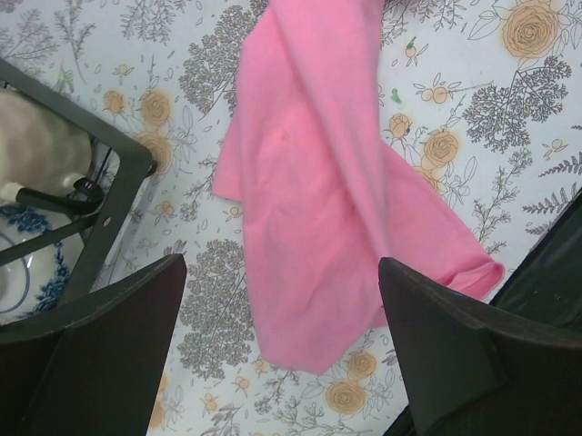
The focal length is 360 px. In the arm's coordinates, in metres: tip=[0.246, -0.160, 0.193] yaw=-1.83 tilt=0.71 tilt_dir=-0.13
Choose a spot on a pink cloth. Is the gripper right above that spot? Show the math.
Pink cloth: pixel (334, 203)
Where the gripper would land: (302, 211)
Error right in the image ≈ 0.025 m
Error up in the image ≈ 0.008 m
Image right, in the arm's axes = (cos(yaw), sin(yaw)) = (cos(-1.83), sin(-1.83)) = (-0.256, -0.967)
Image up, in the arm's axes = (-sin(yaw), cos(yaw)) = (0.967, -0.256)
Move = error right × image right + error up × image up = 0.025 × (-0.256, -0.967) + 0.008 × (0.967, -0.256) = (0.001, -0.026) m
New position = tip + move = (0.246, -0.160) + (0.001, -0.026) = (0.247, -0.186) m
Length of the move = √(0.001² + (-0.026)²) = 0.026 m
Lined up (within 0.02 m)? 0.026 ≥ 0.02, so no
